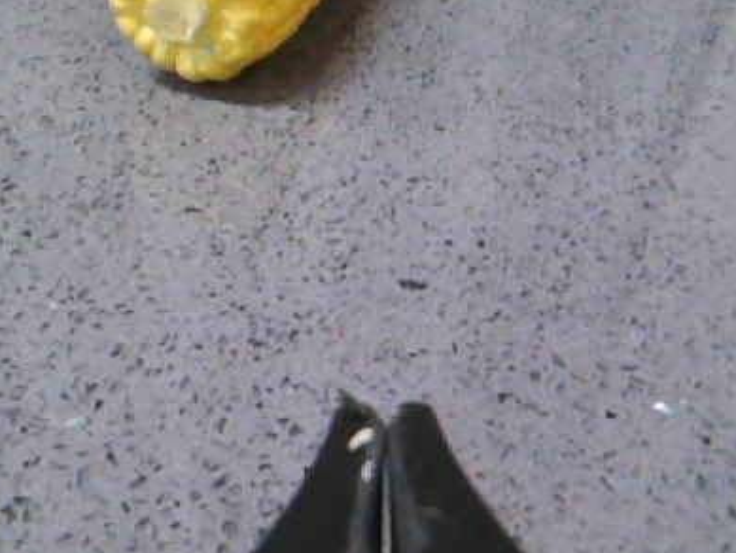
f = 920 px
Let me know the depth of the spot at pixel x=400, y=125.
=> 25.2 cm
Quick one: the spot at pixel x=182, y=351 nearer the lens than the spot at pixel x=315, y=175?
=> yes
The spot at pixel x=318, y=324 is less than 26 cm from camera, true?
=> yes
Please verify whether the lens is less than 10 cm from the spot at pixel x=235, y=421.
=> no
